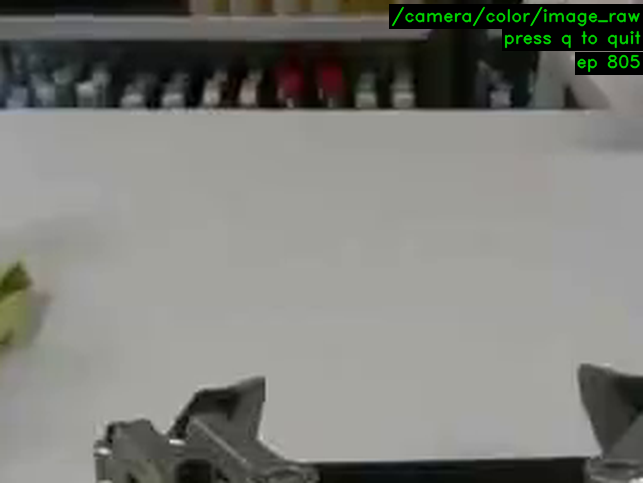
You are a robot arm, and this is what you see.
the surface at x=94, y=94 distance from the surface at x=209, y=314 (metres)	1.167
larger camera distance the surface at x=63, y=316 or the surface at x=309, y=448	surface at x=63, y=316
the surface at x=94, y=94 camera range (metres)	1.505
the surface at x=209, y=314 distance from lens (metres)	0.437
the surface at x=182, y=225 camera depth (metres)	0.533
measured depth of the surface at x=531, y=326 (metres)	0.410
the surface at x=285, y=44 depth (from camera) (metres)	1.593
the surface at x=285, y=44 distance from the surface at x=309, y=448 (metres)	1.345
